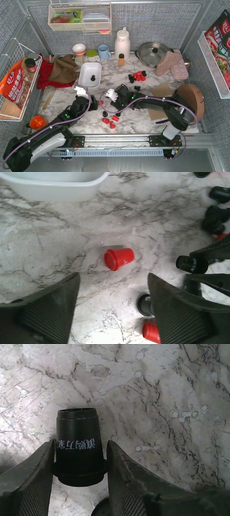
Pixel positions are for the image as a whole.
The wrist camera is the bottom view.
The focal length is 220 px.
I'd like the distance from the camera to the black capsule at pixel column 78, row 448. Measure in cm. 12.2 centimeters.
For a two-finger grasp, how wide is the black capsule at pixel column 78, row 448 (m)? 0.028 meters.
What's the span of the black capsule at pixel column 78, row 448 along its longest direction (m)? 0.045 meters.
